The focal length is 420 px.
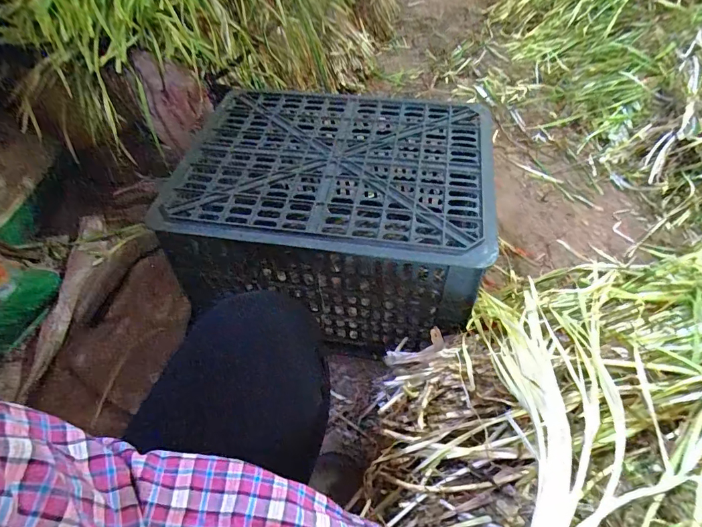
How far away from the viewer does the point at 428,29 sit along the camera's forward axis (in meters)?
1.562

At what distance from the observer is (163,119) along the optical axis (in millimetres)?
888

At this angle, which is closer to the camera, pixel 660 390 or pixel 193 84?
pixel 660 390

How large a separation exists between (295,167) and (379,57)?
94.9 centimetres

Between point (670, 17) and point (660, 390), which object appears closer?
point (660, 390)

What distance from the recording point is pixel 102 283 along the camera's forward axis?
0.892 metres

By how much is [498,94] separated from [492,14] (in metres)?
0.524

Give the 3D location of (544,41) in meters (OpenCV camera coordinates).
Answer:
(0.657, -0.755, 1.428)

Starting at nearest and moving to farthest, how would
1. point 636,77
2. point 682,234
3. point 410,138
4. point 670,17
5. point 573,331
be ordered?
point 573,331 → point 410,138 → point 682,234 → point 636,77 → point 670,17

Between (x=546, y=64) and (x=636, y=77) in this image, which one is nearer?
(x=636, y=77)

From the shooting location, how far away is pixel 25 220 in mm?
888

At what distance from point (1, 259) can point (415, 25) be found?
147.0 cm

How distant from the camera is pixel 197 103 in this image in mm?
816

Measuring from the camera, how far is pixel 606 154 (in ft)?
3.601

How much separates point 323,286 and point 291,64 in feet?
1.753

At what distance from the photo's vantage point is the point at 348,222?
57.7 centimetres

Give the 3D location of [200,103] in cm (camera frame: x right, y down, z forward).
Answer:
(-29.3, -31.1, 81.6)

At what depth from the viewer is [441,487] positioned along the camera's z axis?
51.0cm

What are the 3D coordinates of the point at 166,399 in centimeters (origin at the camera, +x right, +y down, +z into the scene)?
(-35.9, 26.4, 81.7)

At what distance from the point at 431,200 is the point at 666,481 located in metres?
0.417

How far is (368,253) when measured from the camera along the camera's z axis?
0.542 metres

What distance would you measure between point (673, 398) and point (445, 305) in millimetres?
294

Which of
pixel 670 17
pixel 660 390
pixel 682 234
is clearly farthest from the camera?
pixel 670 17
